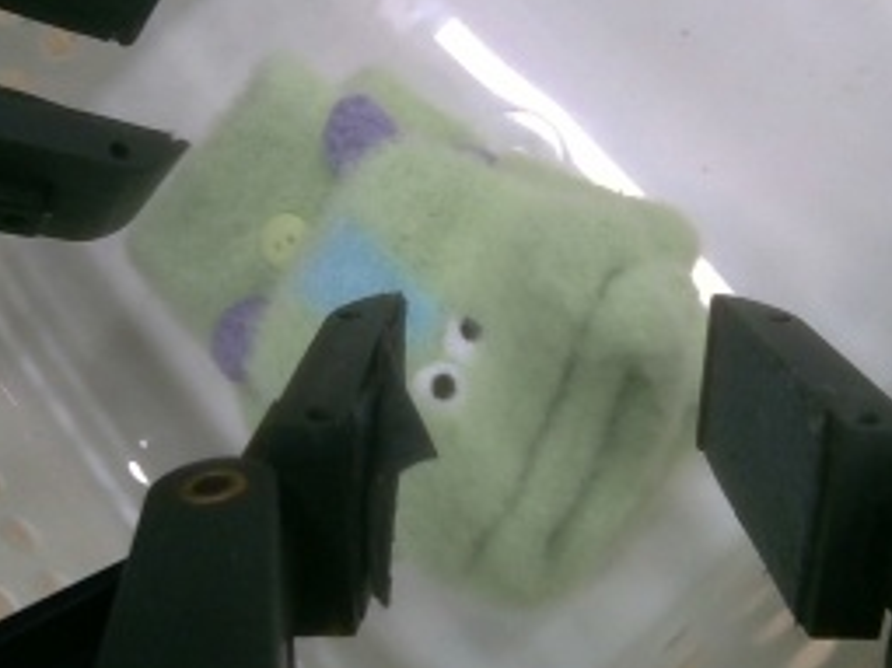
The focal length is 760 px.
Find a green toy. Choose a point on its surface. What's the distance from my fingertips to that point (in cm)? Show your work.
Where the fingertips would meet: at (545, 344), depth ≈ 11.2 cm
Green toy: at (344, 201), depth ≈ 14.1 cm
Forward = object depth - fingertip depth = 14.1 - 11.2 = 2.9 cm
Right of the fingertips ≈ -3.5 cm
Down from the fingertips ≈ -2.5 cm
Total distance = √(forward² + right² + down²) = √(2.9² + (-3.5)² + (-2.5)²) = 5.2 cm
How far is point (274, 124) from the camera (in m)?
0.153
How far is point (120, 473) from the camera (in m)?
0.186
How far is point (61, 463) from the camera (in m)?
0.185
